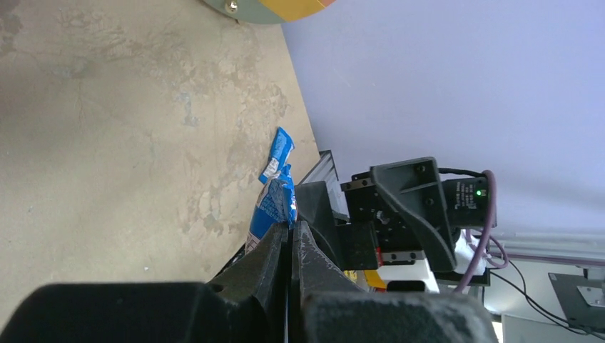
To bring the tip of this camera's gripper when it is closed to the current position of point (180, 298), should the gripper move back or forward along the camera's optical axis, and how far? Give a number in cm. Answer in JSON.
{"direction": "back", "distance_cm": 11.6}

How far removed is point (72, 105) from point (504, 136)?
2.550ft

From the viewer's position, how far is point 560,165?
660 mm

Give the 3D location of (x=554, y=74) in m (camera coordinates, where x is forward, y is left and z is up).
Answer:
(0.577, -0.471, 0.190)

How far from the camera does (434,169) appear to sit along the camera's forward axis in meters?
0.266

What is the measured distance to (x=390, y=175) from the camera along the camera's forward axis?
9.47 inches

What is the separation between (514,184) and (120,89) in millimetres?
819

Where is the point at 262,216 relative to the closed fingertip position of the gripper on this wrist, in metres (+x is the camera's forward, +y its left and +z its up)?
(-0.010, 0.013, 0.006)

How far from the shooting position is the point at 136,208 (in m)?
0.408

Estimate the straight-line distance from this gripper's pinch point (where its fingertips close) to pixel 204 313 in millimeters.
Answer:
115

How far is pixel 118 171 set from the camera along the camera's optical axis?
391 mm

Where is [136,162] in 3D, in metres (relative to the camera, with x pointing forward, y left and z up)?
(0.410, 0.230, 0.016)

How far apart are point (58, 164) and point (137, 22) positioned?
21.7cm

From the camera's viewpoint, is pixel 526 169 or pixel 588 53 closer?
pixel 588 53

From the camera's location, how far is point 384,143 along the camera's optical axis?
2.600 ft

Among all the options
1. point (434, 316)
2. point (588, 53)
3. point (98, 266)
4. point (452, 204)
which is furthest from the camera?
point (588, 53)

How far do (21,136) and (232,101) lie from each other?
31.6cm

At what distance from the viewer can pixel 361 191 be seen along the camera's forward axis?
0.319 metres

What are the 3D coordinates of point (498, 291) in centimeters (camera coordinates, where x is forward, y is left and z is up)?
(79.2, -50.0, -30.4)

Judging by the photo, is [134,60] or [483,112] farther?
[483,112]

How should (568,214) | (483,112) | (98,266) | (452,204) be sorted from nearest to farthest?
1. (452,204)
2. (98,266)
3. (483,112)
4. (568,214)

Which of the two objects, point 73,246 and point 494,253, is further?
point 494,253

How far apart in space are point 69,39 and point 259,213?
0.369 m

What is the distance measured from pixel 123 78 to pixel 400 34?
1.730ft

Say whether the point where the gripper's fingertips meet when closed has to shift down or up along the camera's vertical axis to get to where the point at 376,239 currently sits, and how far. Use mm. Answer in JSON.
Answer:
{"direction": "down", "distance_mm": 41}

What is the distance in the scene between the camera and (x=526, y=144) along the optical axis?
663 millimetres

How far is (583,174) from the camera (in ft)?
2.143
